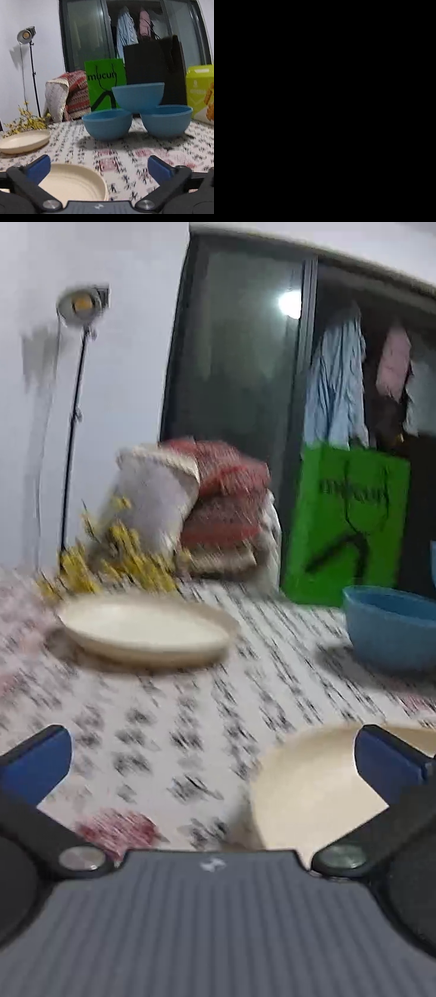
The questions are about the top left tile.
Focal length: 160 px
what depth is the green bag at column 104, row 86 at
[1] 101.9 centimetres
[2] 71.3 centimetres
2
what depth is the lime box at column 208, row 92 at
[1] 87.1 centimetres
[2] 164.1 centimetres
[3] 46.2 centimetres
3
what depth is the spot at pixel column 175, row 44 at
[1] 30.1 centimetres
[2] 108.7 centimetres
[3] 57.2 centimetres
3
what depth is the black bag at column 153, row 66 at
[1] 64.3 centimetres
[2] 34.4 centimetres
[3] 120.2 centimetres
1
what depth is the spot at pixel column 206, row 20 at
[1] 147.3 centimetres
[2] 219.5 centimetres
2
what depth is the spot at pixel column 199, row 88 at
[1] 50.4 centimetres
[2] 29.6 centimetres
1
